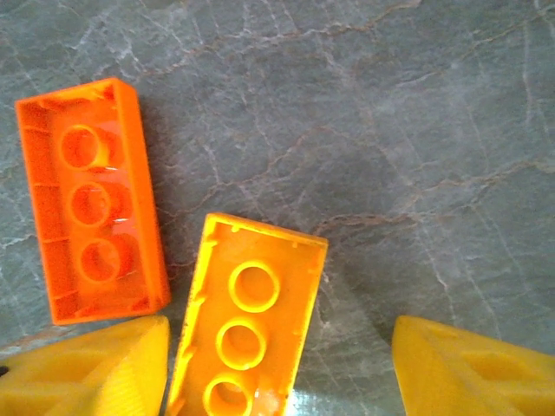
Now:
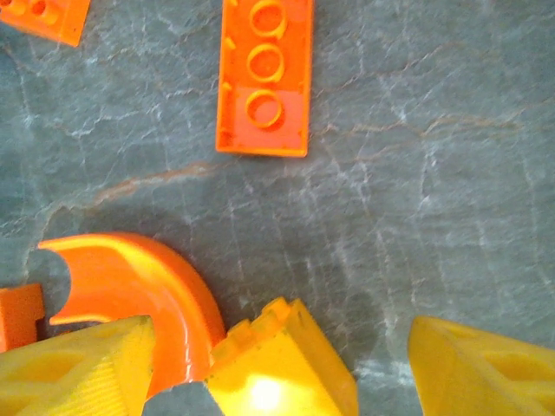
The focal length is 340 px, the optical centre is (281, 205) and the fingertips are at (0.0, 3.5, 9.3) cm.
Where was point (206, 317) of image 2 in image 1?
out of view
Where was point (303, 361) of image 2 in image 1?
out of view
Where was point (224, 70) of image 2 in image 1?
[41, 226]
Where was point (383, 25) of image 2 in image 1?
[232, 121]
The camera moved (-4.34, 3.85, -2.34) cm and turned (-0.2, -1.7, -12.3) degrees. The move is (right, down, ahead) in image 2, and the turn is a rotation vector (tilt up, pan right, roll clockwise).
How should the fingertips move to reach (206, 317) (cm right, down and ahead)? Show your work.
Match in image 1: out of view, so can't triangulate
Depth by eye ≈ 11.8 cm
Right of the camera = (x - centre x) * depth / focal length = (206 - 281) * 11.8 / 340 = -2.6 cm
Down from the camera = (y - centre y) * depth / focal length = (317 - 205) * 11.8 / 340 = 3.9 cm
From the fingertips = (right, down, depth) - fingertips = (-2.6, 3.9, 11.8) - (0.0, 3.5, 9.3) = (-2.6, 0.4, 2.5) cm
Is that point where the fingertips would close? no
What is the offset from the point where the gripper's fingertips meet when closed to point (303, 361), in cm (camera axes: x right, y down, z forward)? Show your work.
Match in image 1: out of view, so can't triangulate
Depth by eye ≈ 9.7 cm
Right of the camera = (x - centre x) * depth / focal length = (303 - 281) * 9.7 / 340 = 0.6 cm
Down from the camera = (y - centre y) * depth / focal length = (361 - 205) * 9.7 / 340 = 4.5 cm
From the fingertips = (right, down, depth) - fingertips = (0.6, 4.5, 9.7) - (0.0, 3.5, 9.3) = (0.6, 1.0, 0.4) cm
Is that point where the fingertips would close? maybe
